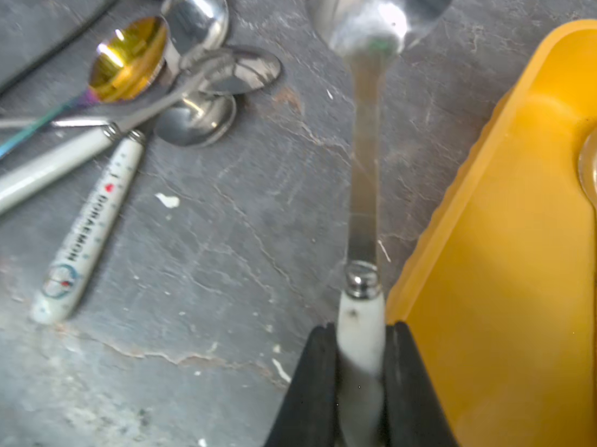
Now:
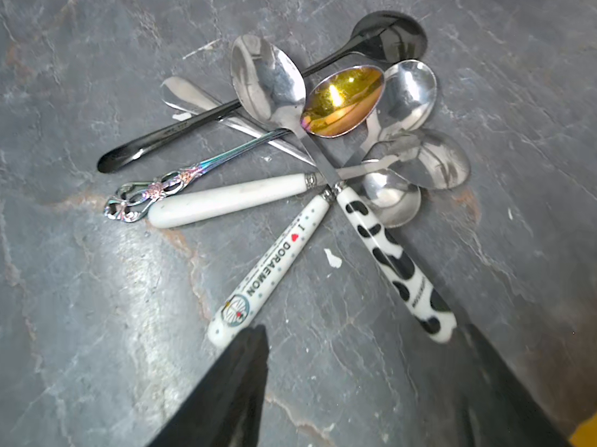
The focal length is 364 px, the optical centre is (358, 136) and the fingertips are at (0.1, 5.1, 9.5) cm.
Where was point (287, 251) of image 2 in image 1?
[104, 204]
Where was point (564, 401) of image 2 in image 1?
[412, 222]
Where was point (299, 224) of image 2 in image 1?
[111, 173]
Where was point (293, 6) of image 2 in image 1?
out of view
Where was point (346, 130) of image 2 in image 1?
[141, 87]
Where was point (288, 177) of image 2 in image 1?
[83, 136]
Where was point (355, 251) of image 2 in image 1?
[190, 184]
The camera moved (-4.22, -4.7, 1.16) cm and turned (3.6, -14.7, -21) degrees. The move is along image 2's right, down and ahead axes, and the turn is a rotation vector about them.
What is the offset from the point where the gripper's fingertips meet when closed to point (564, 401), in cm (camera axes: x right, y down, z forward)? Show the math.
Same point in image 1: (412, 222)
Lens distortion: small, but non-square pixels can throw off triangulation
Depth ≈ 18.3 cm
Right of the camera ≈ 10.4 cm
Down from the camera ≈ 12.5 cm
Offset = (right, down, depth) − fingertips = (10.4, 12.5, 18.3) − (0.1, 5.1, 9.5) = (10.3, 7.4, 8.8) cm
Between the fingers? no
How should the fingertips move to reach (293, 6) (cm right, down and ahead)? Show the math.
Same point in image 1: out of view, so can't triangulate
Depth ≈ 24.6 cm
Right of the camera ≈ -4.4 cm
Down from the camera ≈ -8.2 cm
Offset = (right, down, depth) − fingertips = (-4.4, -8.2, 24.6) − (0.1, 5.1, 9.5) = (-4.5, -13.3, 15.1) cm
Between the fingers? no
